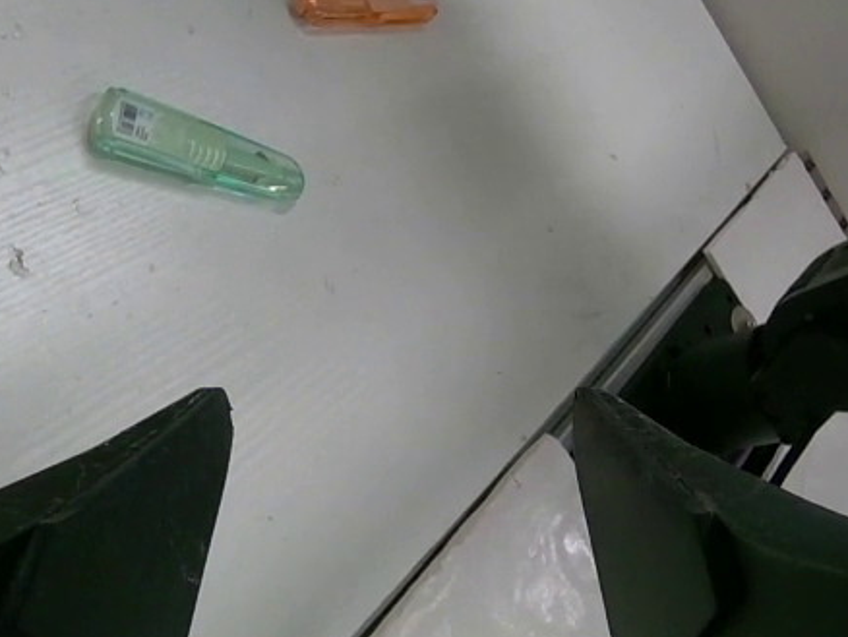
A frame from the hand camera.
If I tell someone standing where the camera is to look right of the green stick located at (x=194, y=153) to find the orange stick located at (x=364, y=0), is that correct advice?
yes
In image terms, which way, right or left, should the gripper shift to go from the green stick located at (x=194, y=153) over to the orange stick located at (x=364, y=0)?
right
After applying np.flipud to the image, which would appear lower, the green stick located at (x=194, y=153) or the orange stick located at (x=364, y=0)?
the orange stick
